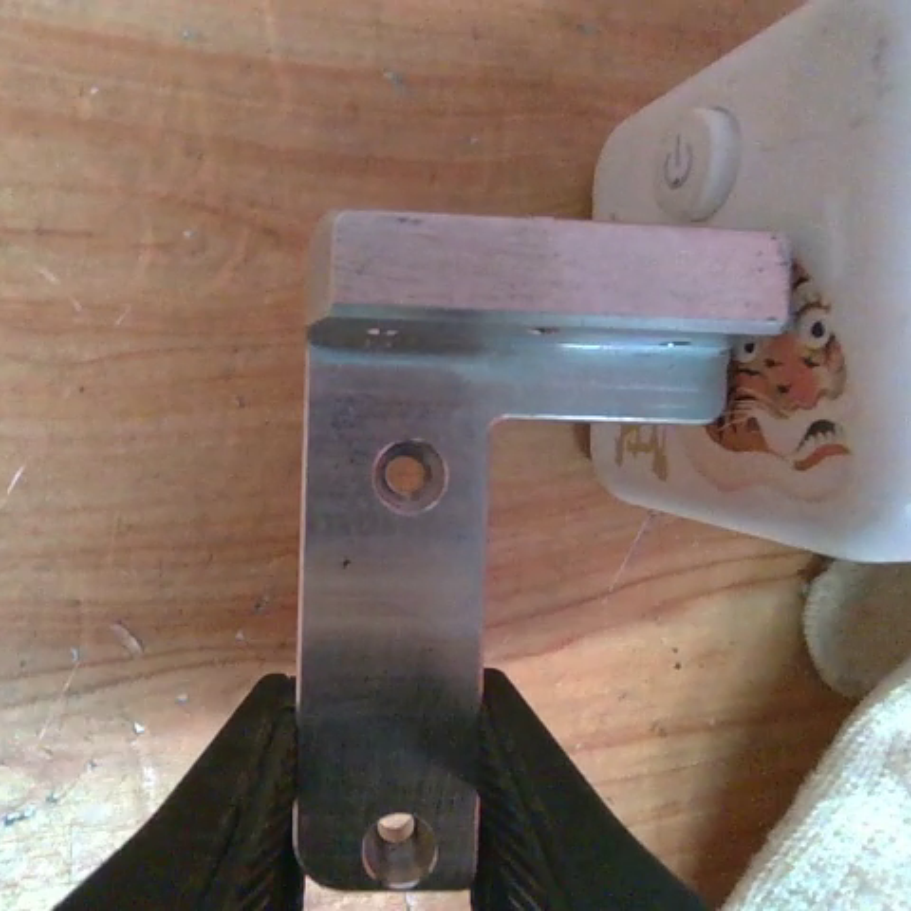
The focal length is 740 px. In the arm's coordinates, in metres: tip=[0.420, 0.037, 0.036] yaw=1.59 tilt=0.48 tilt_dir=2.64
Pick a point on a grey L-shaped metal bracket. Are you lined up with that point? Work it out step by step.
Grey L-shaped metal bracket: pixel (407, 570)
Going straight down, the gripper lands at: (388, 705)
Error right in the image ≈ -0.002 m
Error up in the image ≈ 0.021 m
Image right, in the arm's axes = (cos(yaw), sin(yaw)) = (cos(1.59), sin(1.59)) = (-0.019, 1.000)
Image up, in the arm's axes = (-sin(yaw), cos(yaw)) = (-1.000, -0.019)
Move = error right · image right + error up · image up = -0.002 · (-0.019, 1.000) + 0.021 · (-1.000, -0.019) = (-0.021, -0.002) m
Goal = tip + move = (0.420, 0.037) + (-0.021, -0.002) = (0.399, 0.035) m
Length of the move = √((-0.021)² + (-0.002)²) = 0.021 m
Lined up (within 0.02 m)? 0.021 ≥ 0.02, so no
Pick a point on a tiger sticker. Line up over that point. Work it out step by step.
Tiger sticker: pixel (798, 374)
Going straight down, the gripper lands at: (388, 705)
Error right in the image ≈ 0.034 m
Error up in the image ≈ 0.041 m
Image right, in the arm's axes = (cos(yaw), sin(yaw)) = (cos(1.59), sin(1.59)) = (-0.019, 1.000)
Image up, in the arm's axes = (-sin(yaw), cos(yaw)) = (-1.000, -0.019)
Move = error right · image right + error up · image up = 0.034 · (-0.019, 1.000) + 0.041 · (-1.000, -0.019) = (-0.042, 0.033) m
Goal = tip + move = (0.420, 0.037) + (-0.042, 0.033) = (0.378, 0.070) m
Length of the move = √((-0.042)² + 0.033²) = 0.053 m
Lined up to begin with (within 0.02 m)? 0.053 ≥ 0.02, so no
